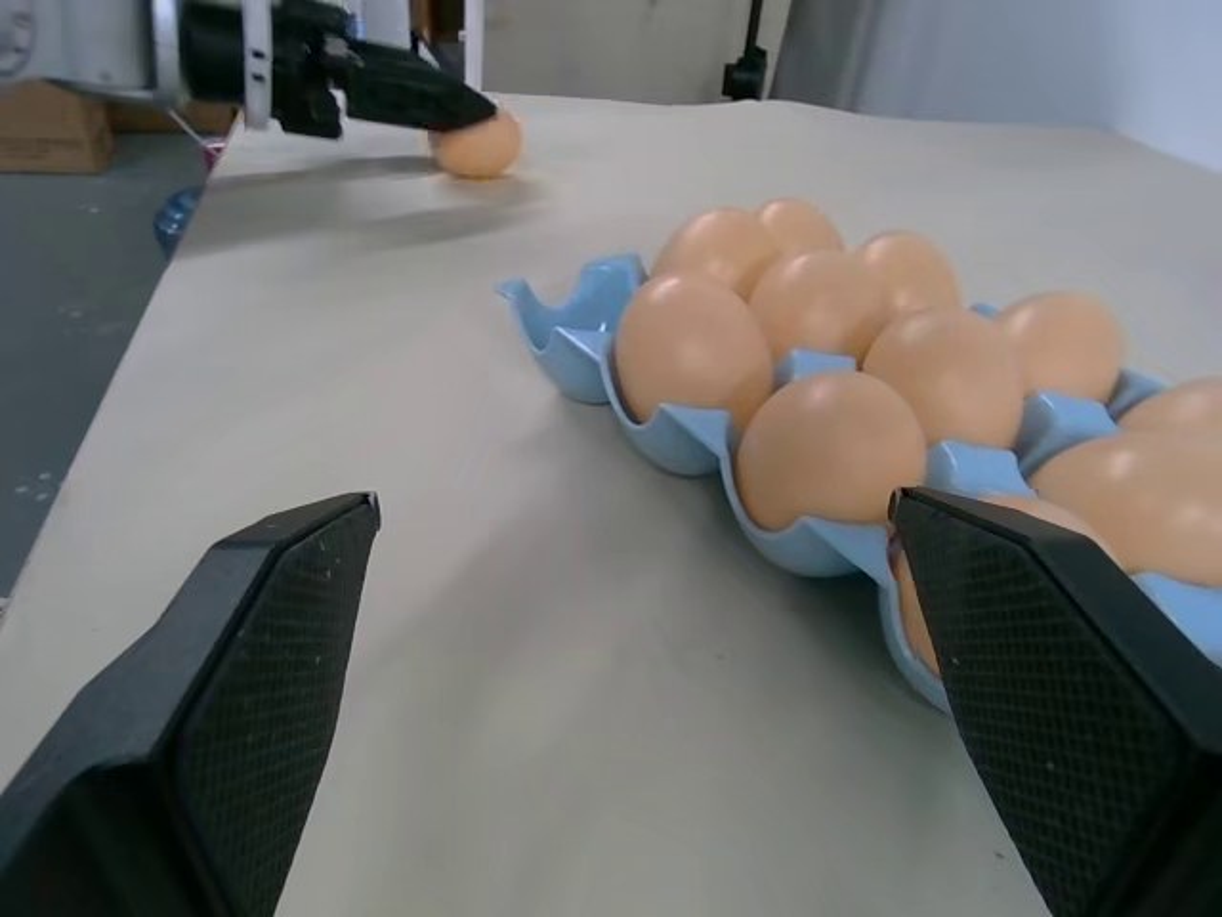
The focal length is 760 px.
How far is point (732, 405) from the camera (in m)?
0.192
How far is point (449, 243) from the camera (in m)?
0.342
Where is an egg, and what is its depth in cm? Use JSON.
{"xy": [833, 440], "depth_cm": 16.2}
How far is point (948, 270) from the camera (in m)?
0.251
